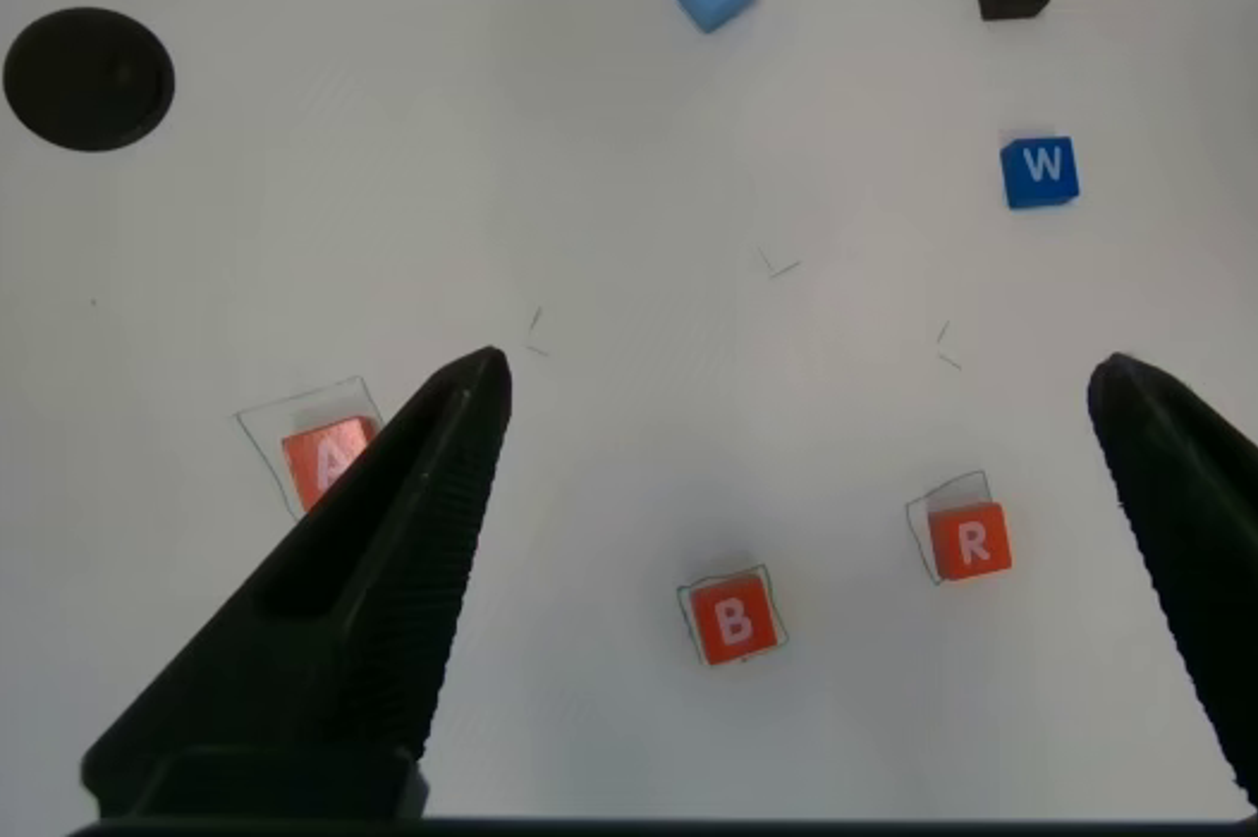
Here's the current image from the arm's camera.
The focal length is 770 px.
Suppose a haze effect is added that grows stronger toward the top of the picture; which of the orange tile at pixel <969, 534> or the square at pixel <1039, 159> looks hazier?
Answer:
the square
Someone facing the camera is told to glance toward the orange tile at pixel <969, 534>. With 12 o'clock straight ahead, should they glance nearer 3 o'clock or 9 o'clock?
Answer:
9 o'clock
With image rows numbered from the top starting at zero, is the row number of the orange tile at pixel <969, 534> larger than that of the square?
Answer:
yes
